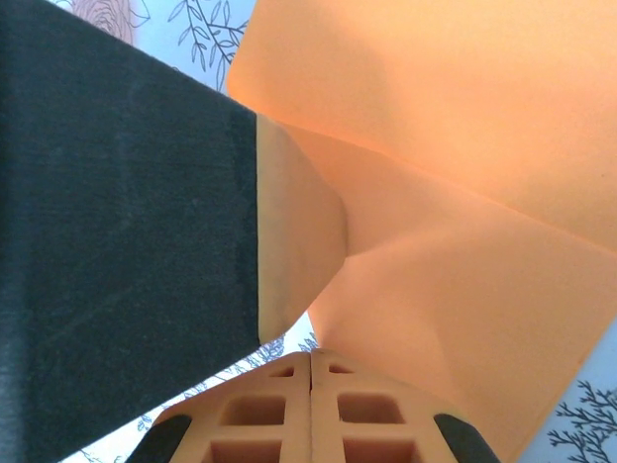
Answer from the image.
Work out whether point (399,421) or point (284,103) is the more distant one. point (284,103)
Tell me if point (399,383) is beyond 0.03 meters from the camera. yes
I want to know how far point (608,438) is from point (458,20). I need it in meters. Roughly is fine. 0.08 meters
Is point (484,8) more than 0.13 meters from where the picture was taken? no
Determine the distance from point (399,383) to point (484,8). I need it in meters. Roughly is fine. 0.07 meters
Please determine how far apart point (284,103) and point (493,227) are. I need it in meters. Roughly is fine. 0.06 meters
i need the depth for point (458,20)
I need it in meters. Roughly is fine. 0.08 meters
